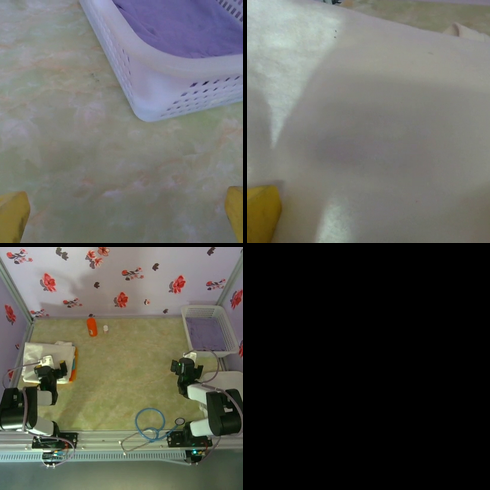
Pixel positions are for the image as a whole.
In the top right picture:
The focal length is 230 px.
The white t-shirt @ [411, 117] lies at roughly 117 mm from the camera.
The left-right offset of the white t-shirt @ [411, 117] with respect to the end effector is 7 mm right.
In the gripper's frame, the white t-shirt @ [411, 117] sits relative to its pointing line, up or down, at 12 mm up.
